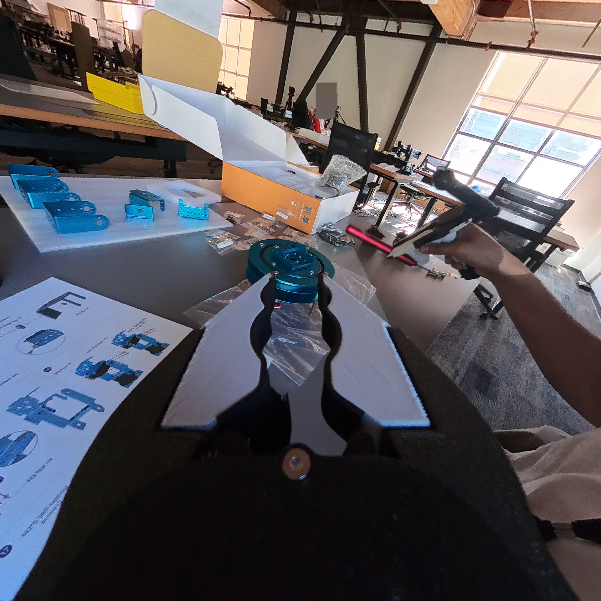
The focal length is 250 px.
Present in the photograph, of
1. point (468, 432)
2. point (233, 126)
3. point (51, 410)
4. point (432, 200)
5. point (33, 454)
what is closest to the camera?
point (468, 432)

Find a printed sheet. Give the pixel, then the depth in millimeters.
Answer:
(65, 374), 223 millimeters

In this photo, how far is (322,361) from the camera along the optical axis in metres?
0.315

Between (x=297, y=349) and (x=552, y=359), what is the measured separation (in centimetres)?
37.6

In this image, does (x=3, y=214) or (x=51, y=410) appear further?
(x=3, y=214)

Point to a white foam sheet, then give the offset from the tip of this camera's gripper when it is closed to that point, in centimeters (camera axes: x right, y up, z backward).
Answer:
(107, 234), offset (-30.6, 9.1, -24.7)

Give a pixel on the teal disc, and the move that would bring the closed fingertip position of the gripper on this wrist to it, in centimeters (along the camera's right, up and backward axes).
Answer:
[289,271], offset (-1.4, 2.2, -16.4)

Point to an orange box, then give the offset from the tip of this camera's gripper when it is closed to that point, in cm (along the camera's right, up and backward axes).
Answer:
[276, 198], offset (-5.9, 23.7, -46.9)

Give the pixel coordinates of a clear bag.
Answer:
(292,338)

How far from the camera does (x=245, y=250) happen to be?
1.589ft

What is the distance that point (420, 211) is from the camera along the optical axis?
4.668 metres

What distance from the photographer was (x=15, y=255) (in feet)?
1.049

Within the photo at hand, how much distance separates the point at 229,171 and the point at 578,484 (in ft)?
2.553

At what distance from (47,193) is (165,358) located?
521mm

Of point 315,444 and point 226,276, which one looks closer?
point 315,444

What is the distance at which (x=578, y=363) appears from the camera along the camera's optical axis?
0.347m

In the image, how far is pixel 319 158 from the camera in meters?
3.831

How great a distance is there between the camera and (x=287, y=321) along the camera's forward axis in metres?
0.356

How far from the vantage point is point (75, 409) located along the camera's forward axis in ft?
0.669

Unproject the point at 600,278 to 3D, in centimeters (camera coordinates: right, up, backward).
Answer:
(452.8, 32.9, -380.9)

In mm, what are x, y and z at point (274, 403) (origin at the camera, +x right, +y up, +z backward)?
(-27, -104, -253)

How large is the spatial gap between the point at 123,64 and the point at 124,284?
642.0cm
